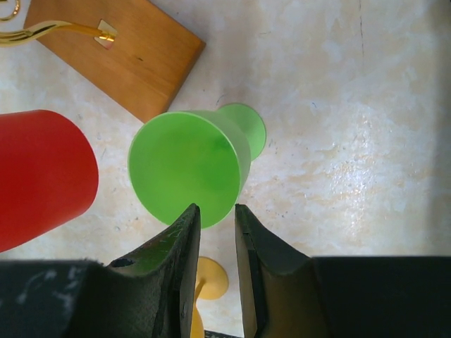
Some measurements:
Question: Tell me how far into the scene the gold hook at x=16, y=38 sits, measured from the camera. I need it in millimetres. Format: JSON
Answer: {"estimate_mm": 234}

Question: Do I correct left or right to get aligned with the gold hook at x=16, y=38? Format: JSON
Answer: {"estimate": "left"}

